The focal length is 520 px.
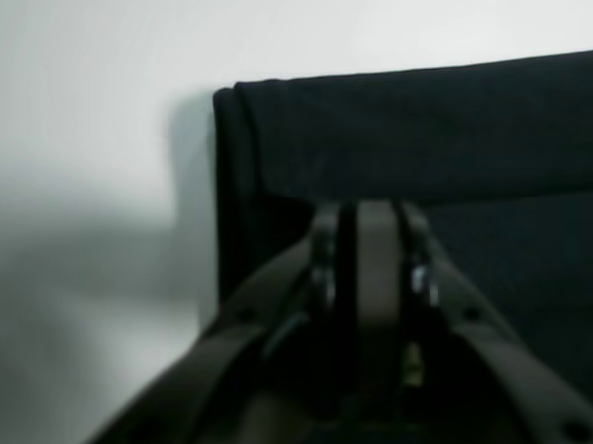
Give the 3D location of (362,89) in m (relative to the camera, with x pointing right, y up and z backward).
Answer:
(0.029, 0.057, -0.225)

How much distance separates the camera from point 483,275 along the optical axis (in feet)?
0.693

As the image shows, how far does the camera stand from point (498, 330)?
79 millimetres

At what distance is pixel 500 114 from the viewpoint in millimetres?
218

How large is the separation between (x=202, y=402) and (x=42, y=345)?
0.197m

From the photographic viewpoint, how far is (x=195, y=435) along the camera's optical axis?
0.063m

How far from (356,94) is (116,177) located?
11.1 cm

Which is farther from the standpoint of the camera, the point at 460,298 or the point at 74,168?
the point at 74,168

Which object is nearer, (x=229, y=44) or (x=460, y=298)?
(x=460, y=298)

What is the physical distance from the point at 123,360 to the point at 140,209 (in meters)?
0.065

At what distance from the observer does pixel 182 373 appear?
0.075 metres

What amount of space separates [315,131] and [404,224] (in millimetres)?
125

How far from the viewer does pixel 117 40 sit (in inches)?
9.63

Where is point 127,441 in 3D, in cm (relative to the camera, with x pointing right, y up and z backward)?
(-1.9, -2.6, -6.3)

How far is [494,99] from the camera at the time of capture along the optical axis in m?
0.218

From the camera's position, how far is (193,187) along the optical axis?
9.25 inches

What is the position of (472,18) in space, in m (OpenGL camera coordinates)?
(0.078, 0.089, -0.223)

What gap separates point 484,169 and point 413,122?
3.7cm

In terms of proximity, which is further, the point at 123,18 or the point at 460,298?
the point at 123,18

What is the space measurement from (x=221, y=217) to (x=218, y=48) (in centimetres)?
7.6

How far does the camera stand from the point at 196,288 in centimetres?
23.1
